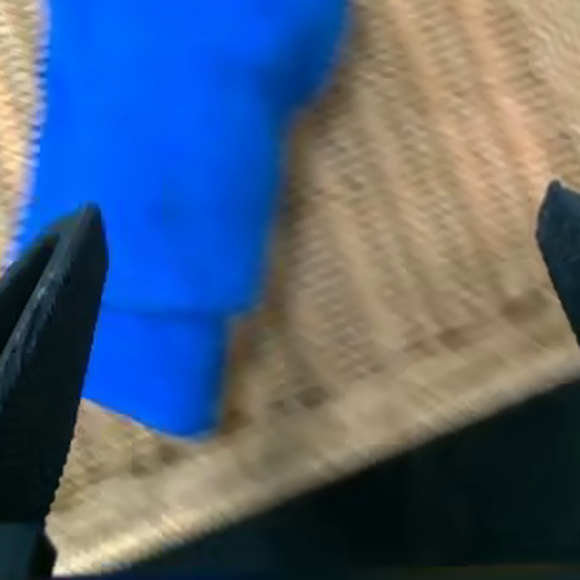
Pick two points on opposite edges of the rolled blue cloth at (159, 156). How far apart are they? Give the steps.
Physical span ≈ 9.0 cm
Endpoints: (36, 142), (280, 170)
Apparent span = √((280 - 36)² + (170 - 142)²) = 246 px
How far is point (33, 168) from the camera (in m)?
0.23
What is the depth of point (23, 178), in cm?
24.8
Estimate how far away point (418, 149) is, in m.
0.26
